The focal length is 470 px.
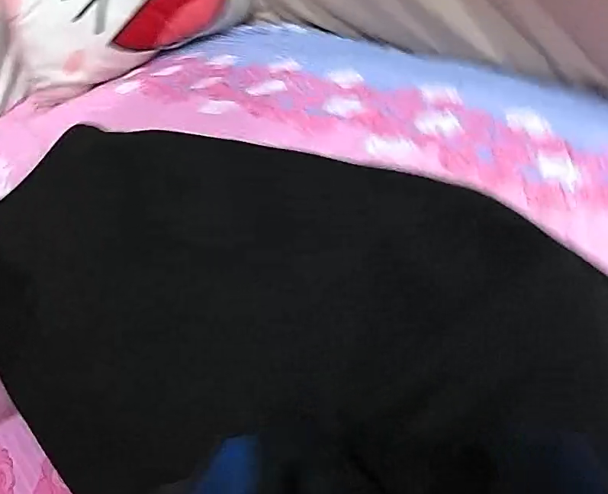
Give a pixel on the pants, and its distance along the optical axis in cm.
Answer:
(367,307), 21.7 cm

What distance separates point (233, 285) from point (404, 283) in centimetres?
8.7

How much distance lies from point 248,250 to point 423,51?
323 millimetres

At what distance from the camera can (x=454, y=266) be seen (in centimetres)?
22.2

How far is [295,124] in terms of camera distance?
1.166 feet

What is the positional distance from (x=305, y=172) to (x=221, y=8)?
1.348ft

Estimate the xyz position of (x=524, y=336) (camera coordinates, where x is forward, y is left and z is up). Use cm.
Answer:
(18.5, -9.4, -3.7)

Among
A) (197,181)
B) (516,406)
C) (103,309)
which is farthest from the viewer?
(197,181)

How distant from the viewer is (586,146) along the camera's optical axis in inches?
11.29

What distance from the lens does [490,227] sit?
23.5cm

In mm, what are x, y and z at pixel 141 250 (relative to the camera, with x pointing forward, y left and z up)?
(280, 100, 0)

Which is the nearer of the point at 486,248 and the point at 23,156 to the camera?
the point at 486,248

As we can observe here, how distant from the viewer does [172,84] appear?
0.478 m

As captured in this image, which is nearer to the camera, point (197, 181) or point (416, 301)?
point (416, 301)

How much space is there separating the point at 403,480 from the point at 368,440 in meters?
0.023

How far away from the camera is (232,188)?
302mm

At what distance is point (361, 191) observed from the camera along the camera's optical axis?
10.89 inches

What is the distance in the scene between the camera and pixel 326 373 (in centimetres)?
19.8
